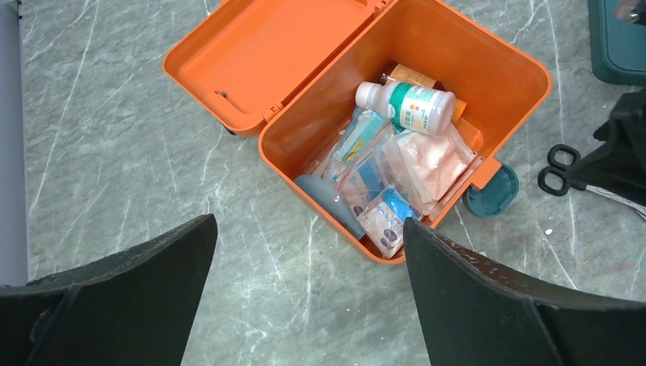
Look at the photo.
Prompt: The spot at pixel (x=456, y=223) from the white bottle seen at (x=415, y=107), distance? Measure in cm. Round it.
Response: The actual distance between the spot at pixel (x=456, y=223) and the white bottle seen at (x=415, y=107) is close to 14 centimetres.

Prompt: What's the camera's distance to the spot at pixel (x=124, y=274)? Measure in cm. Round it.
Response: The camera sees the spot at pixel (x=124, y=274) at a depth of 8 centimetres.

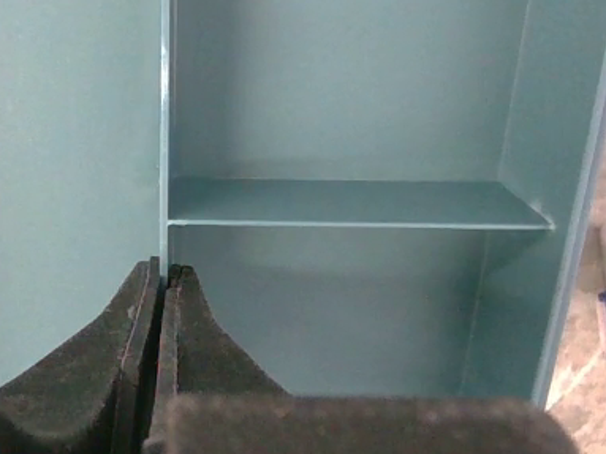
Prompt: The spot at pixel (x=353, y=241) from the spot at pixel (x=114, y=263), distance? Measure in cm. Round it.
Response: The actual distance between the spot at pixel (x=353, y=241) and the spot at pixel (x=114, y=263) is close to 5 centimetres.

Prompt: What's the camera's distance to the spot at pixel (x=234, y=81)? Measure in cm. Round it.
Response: The camera sees the spot at pixel (x=234, y=81) at a depth of 14 centimetres.

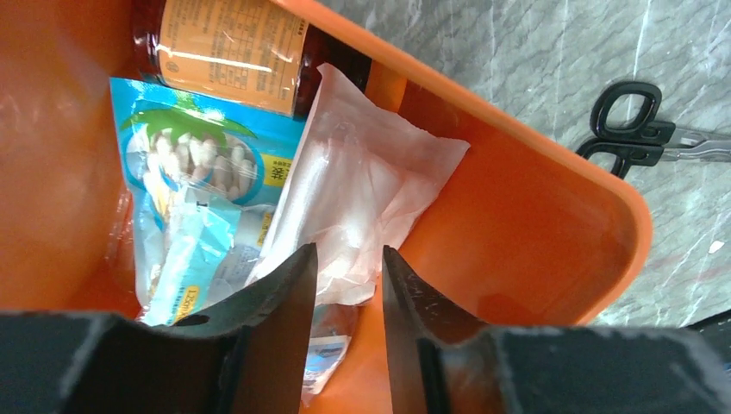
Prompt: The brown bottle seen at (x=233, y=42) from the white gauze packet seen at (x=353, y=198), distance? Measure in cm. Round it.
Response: The actual distance between the brown bottle seen at (x=233, y=42) and the white gauze packet seen at (x=353, y=198) is close to 7 centimetres.

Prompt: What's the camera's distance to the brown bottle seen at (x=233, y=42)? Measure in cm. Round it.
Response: The camera sees the brown bottle seen at (x=233, y=42) at a depth of 13 centimetres.

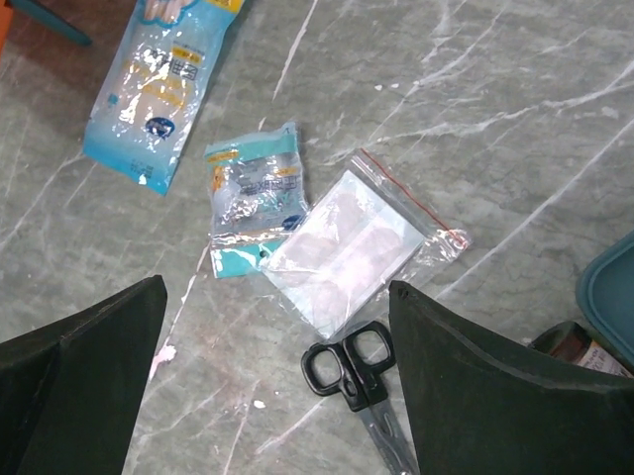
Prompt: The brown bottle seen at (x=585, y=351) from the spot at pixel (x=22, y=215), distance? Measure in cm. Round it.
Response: The actual distance between the brown bottle seen at (x=585, y=351) and the spot at pixel (x=22, y=215) is close to 43 centimetres.

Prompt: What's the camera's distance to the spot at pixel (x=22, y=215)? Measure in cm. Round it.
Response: The camera sees the spot at pixel (x=22, y=215) at a depth of 36 centimetres.

